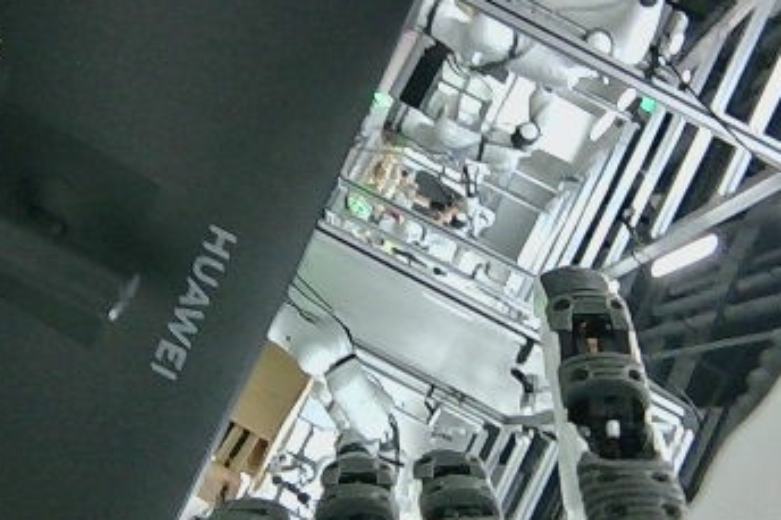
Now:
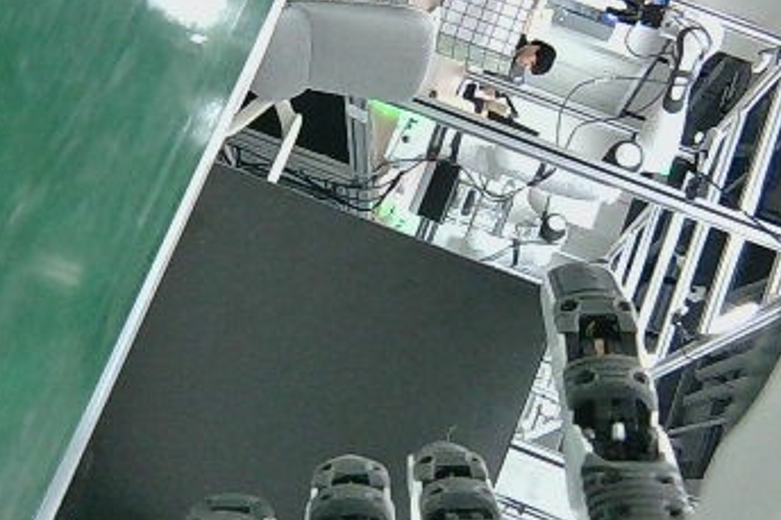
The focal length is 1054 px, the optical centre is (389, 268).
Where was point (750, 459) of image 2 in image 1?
on the gripper
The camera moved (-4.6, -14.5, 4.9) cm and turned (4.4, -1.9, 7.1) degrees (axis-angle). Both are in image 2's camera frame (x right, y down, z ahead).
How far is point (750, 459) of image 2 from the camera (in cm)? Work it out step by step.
In image 1: it moves with the camera, so can't triangulate
Depth by eye ≈ 7.7 cm
